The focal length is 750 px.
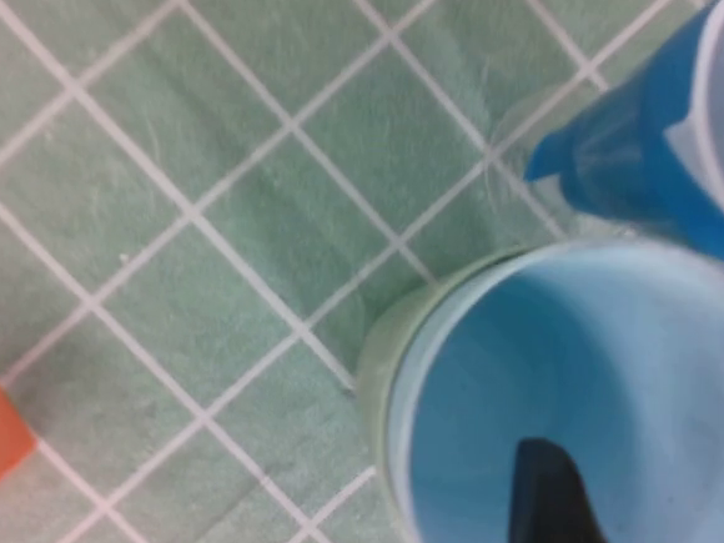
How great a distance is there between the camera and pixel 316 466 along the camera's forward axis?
0.247 m

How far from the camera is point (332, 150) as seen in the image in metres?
0.244

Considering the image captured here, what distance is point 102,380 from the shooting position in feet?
0.782

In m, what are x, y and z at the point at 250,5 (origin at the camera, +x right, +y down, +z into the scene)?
(-0.035, -0.083, 0.239)

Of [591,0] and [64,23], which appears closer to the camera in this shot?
[64,23]

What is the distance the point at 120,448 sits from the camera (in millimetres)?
240

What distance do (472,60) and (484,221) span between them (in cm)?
5.3

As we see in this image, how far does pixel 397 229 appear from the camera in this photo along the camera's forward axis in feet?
0.811

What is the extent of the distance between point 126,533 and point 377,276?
0.378ft

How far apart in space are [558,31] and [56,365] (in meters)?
0.194

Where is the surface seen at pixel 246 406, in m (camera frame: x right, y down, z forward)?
(-0.037, 0.044, 0.244)

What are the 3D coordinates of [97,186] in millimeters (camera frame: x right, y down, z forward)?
(-82, -26, 235)

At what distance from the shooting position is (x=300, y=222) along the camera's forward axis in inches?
9.57

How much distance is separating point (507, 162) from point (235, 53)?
0.094 metres

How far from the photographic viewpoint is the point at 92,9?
0.765ft

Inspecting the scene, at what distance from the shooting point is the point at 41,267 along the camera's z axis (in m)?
0.235

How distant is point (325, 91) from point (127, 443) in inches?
5.07

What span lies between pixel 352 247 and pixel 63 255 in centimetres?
9.0

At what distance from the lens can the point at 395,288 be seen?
0.248m
